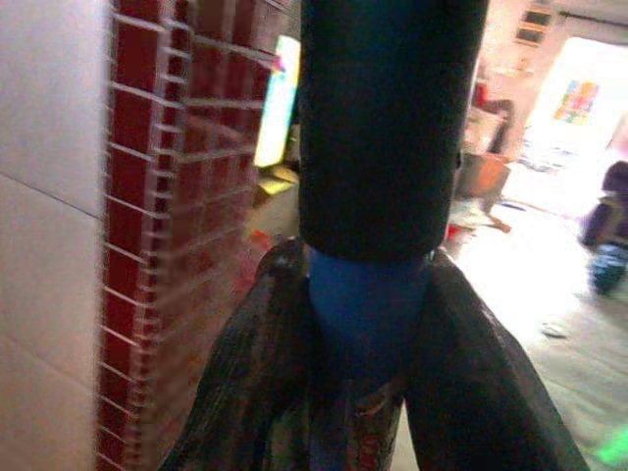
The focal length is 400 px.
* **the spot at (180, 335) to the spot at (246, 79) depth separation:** 6.2 centimetres.
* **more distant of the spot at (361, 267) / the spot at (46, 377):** The spot at (46, 377).
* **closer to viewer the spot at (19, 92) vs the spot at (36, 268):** The spot at (19, 92).
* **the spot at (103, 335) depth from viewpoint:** 42.1 centimetres.
